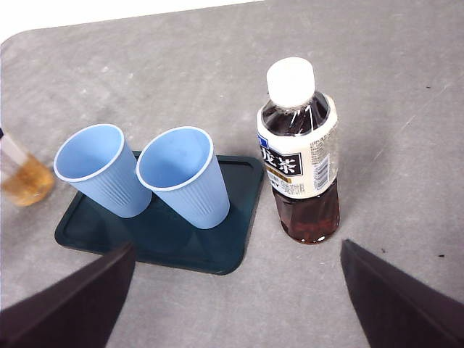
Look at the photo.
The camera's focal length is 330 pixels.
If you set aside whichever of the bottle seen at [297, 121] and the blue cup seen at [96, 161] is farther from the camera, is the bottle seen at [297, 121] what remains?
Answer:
Yes.
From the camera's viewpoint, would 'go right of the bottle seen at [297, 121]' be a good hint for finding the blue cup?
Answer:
No.
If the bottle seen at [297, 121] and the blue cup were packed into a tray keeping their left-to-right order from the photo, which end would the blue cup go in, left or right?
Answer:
Left.
